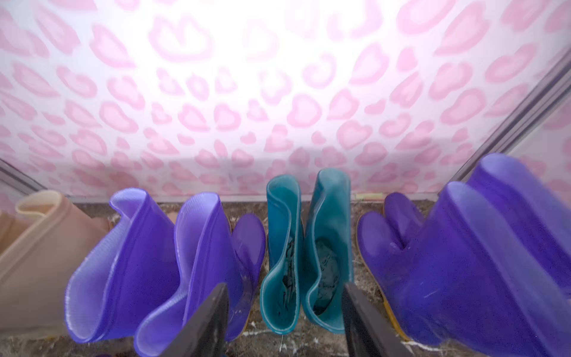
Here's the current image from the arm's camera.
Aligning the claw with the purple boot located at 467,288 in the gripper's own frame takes 20.6 centimeters right and 11.5 centimeters down.
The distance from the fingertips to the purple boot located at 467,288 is 25.3 centimeters.
